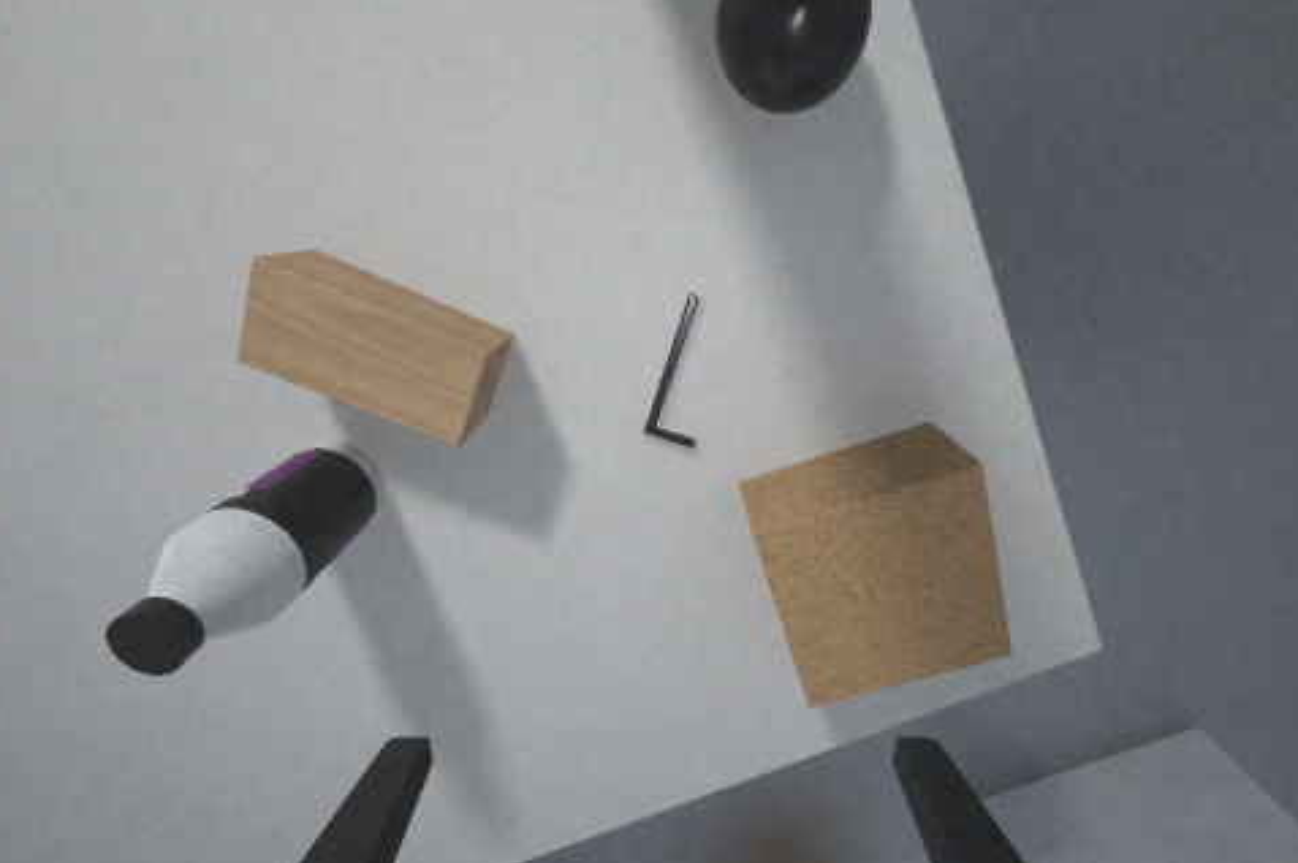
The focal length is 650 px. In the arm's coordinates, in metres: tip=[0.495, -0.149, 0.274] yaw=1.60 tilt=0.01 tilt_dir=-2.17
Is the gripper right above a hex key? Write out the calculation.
Hex key: pixel (666, 378)
Where the gripper would land: (667, 364)
Error right in the image ≈ 0.000 m
Error up in the image ≈ -0.008 m
Image right, in the arm's axes = (cos(yaw), sin(yaw)) = (cos(1.60), sin(1.60)) = (-0.029, 1.000)
Image up, in the arm's axes = (-sin(yaw), cos(yaw)) = (-1.000, -0.029)
Move = error right × image right + error up × image up = 0.000 × (-0.029, 1.000) + (-0.008) × (-1.000, -0.029) = (0.008, 0.000) m
New position = tip + move = (0.495, -0.149) + (0.008, 0.000) = (0.503, -0.149) m
Distance to move = √(0.008² + 0.000²) = 0.008 m
Lined up (within 0.02 m)? 0.008 < 0.02, so yes
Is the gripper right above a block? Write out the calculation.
Block: pixel (370, 343)
Where the gripper would land: (667, 364)
Error right in the image ≈ -0.143 m
Error up in the image ≈ 0.022 m
Image right, in the arm's axes = (cos(yaw), sin(yaw)) = (cos(1.60), sin(1.60)) = (-0.029, 1.000)
Image up, in the arm's axes = (-sin(yaw), cos(yaw)) = (-1.000, -0.029)
Move = error right × image right + error up × image up = -0.143 × (-0.029, 1.000) + 0.022 × (-1.000, -0.029) = (-0.018, -0.144) m
New position = tip + move = (0.495, -0.149) + (-0.018, -0.144) = (0.477, -0.293) m
Distance to move = √((-0.018)² + (-0.144)²) = 0.145 m
Lined up (within 0.02 m)? 0.145 ≥ 0.02, so no
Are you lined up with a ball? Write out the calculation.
Ball: pixel (794, 17)
Where the gripper would land: (667, 364)
Error right in the image ≈ 0.050 m
Error up in the image ≈ 0.150 m
Image right, in the arm's axes = (cos(yaw), sin(yaw)) = (cos(1.60), sin(1.60)) = (-0.029, 1.000)
Image up, in the arm's axes = (-sin(yaw), cos(yaw)) = (-1.000, -0.029)
Move = error right × image right + error up × image up = 0.050 × (-0.029, 1.000) + 0.150 × (-1.000, -0.029) = (-0.151, 0.046) m
New position = tip + move = (0.495, -0.149) + (-0.151, 0.046) = (0.344, -0.103) m
Distance to move = √((-0.151)² + 0.046²) = 0.158 m
Lined up (within 0.02 m)? 0.158 ≥ 0.02, so no
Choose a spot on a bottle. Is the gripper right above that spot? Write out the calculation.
Bottle: pixel (248, 557)
Where the gripper would land: (667, 364)
Error right in the image ≈ -0.189 m
Error up in the image ≈ -0.061 m
Image right, in the arm's axes = (cos(yaw), sin(yaw)) = (cos(1.60), sin(1.60)) = (-0.029, 1.000)
Image up, in the arm's axes = (-sin(yaw), cos(yaw)) = (-1.000, -0.029)
Move = error right × image right + error up × image up = -0.189 × (-0.029, 1.000) + (-0.061) × (-1.000, -0.029) = (0.066, -0.187) m
New position = tip + move = (0.495, -0.149) + (0.066, -0.187) = (0.561, -0.336) m
Distance to move = √(0.066² + (-0.187)²) = 0.198 m
Lined up (within 0.02 m)? 0.198 ≥ 0.02, so no
